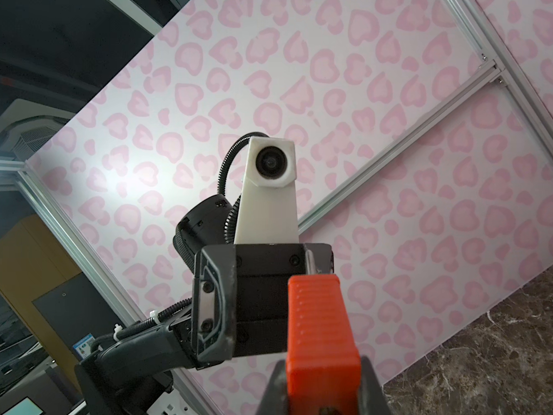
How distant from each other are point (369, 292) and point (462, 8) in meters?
0.626

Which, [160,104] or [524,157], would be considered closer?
[524,157]

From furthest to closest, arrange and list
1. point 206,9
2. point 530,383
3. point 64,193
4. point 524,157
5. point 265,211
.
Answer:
point 64,193 > point 206,9 > point 524,157 > point 530,383 > point 265,211

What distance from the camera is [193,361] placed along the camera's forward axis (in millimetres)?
322

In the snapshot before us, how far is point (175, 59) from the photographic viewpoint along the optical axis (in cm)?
72.8

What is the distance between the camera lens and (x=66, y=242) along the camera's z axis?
2.555 feet

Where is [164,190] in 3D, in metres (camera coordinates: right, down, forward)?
(-0.272, -0.039, 0.757)

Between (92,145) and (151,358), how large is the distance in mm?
608

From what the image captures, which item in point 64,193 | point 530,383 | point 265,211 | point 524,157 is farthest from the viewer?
point 64,193

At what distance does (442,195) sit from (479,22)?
13.65 inches

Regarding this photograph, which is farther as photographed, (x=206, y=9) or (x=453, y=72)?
(x=206, y=9)

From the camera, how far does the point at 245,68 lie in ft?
2.276

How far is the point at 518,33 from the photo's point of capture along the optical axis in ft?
1.601

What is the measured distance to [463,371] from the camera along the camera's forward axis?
467 millimetres

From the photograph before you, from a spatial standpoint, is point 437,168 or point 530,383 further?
point 437,168

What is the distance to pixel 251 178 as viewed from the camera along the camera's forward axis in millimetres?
199

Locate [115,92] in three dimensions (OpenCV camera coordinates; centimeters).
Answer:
(-38.3, -26.2, 76.6)

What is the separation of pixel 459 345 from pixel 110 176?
89.5cm

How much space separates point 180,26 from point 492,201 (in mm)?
832

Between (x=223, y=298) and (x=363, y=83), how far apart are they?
62.3cm

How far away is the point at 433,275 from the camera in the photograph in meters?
0.626

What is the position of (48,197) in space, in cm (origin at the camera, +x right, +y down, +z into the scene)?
(-55.5, -2.2, 79.9)

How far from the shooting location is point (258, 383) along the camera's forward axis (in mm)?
737
